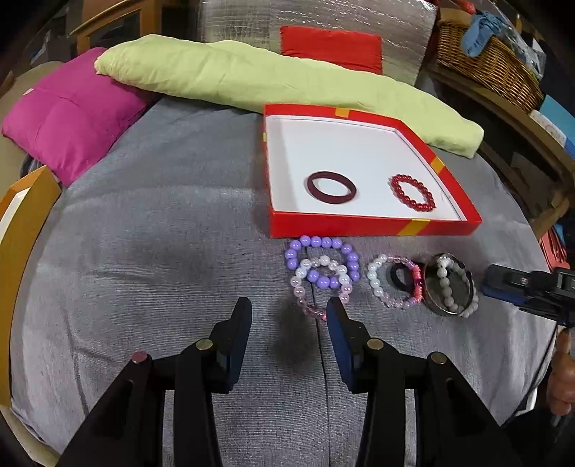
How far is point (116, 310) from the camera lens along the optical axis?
5.16 inches

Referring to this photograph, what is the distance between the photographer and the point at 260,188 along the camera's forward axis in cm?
22.5

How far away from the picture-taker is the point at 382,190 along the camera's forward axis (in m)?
0.24

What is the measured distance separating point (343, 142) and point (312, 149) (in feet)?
0.20

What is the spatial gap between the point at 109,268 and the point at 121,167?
0.570 feet

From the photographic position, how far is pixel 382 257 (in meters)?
0.18

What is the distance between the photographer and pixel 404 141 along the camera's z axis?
34.2 cm

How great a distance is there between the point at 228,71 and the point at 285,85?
0.10 meters

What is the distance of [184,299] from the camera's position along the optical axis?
0.15m

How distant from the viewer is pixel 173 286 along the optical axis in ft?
0.49

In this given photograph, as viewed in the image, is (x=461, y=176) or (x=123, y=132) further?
(x=461, y=176)

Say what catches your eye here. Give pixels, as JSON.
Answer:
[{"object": "wicker basket", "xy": [488, 58]}, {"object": "pale pink bead bracelet", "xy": [316, 287]}, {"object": "magenta pillow", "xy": [72, 111]}, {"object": "white bead bracelet", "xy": [453, 287]}, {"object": "dark red bangle", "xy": [331, 181]}, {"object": "purple bead bracelet", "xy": [321, 262]}]

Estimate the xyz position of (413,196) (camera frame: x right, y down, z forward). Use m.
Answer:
(0.158, -0.062, 0.239)

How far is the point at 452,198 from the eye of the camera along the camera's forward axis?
0.25m

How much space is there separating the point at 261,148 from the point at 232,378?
0.27 metres

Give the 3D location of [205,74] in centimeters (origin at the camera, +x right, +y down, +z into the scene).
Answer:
(-13.6, -28.6, 26.6)

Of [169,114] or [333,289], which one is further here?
[169,114]

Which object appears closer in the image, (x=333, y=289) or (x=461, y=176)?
(x=333, y=289)
